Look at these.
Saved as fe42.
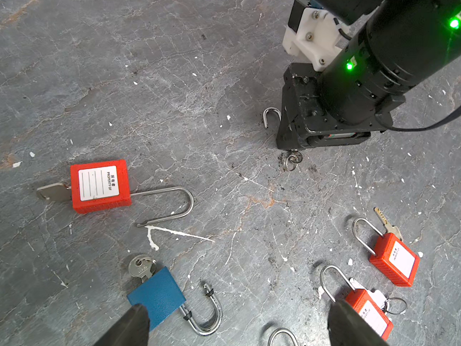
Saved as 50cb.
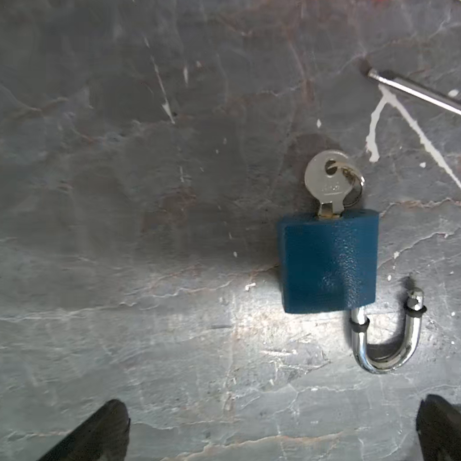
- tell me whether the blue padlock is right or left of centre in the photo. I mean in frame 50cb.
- right
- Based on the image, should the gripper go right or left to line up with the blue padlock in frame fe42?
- left
